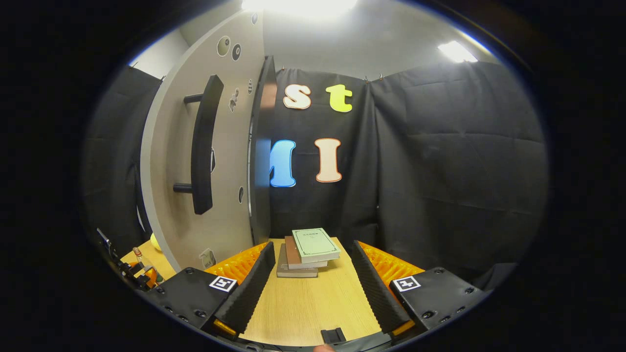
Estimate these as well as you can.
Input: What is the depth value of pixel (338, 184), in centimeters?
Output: Estimated at 96.4 cm.
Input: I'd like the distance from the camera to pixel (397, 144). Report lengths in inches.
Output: I'd estimate 30.4 in.
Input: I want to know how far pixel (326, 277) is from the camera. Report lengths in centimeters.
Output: 51.0 cm.
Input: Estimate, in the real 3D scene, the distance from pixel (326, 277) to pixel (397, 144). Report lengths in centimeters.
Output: Around 83.3 cm.
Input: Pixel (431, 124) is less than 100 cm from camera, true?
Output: yes
